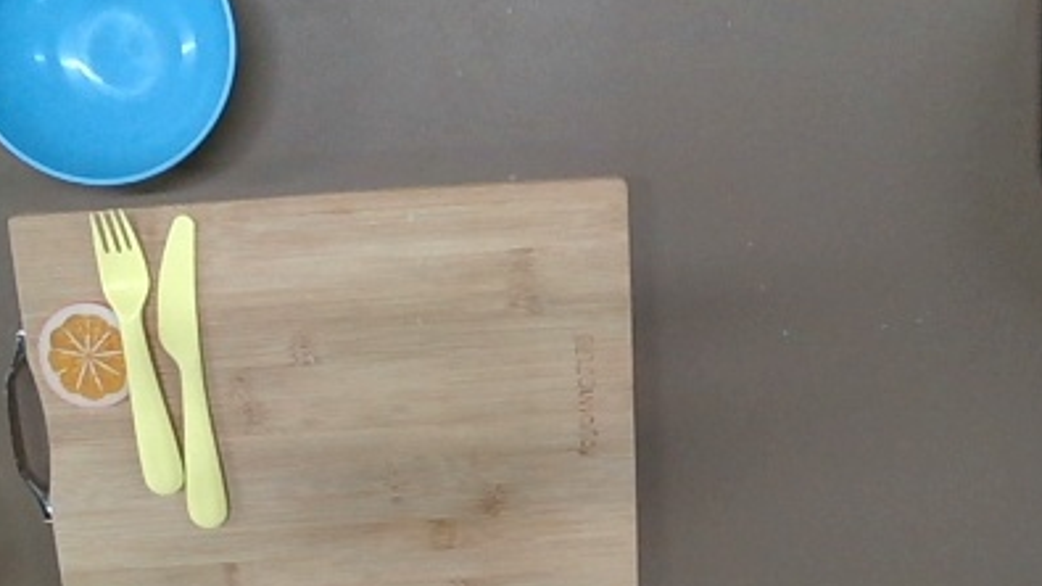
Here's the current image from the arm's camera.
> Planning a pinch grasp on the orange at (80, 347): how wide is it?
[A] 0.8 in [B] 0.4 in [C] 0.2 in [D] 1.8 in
[D] 1.8 in
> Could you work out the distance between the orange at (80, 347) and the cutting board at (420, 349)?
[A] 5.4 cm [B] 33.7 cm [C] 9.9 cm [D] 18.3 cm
[D] 18.3 cm
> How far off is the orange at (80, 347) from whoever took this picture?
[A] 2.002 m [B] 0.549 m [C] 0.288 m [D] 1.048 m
[B] 0.549 m
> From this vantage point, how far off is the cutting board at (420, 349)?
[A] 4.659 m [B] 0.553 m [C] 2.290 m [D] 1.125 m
[B] 0.553 m
